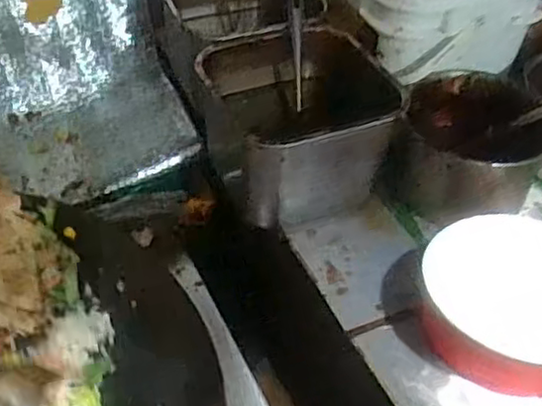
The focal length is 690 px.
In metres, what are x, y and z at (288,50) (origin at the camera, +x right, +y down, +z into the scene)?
(0.019, -0.168, 0.761)

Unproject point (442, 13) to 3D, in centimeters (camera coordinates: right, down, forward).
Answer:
(17.1, -18.9, 70.1)

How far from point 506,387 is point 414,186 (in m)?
0.216

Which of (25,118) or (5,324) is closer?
(5,324)

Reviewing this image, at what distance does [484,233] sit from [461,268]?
0.046 metres

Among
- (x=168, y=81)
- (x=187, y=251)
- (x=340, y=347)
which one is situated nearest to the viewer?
(x=340, y=347)

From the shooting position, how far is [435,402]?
0.568 metres

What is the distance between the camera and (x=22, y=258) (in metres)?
0.550

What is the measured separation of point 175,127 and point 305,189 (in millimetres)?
234

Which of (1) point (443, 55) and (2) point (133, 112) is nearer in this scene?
(1) point (443, 55)

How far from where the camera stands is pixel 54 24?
893 mm

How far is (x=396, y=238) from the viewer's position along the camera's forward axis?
0.704m

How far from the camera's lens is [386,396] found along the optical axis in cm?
57.5

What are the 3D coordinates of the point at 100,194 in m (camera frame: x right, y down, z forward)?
(-0.200, -0.010, 0.798)

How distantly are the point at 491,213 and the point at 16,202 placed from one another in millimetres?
471

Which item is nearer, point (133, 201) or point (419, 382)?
point (419, 382)

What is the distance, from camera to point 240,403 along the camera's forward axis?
67.6 centimetres

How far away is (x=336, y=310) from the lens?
0.636 metres

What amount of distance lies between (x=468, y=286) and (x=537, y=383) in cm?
18.9

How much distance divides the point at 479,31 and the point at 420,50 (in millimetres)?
63

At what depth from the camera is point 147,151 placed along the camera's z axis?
813 millimetres

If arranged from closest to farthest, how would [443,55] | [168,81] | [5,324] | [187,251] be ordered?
1. [5,324]
2. [443,55]
3. [187,251]
4. [168,81]

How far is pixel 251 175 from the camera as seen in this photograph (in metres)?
0.685
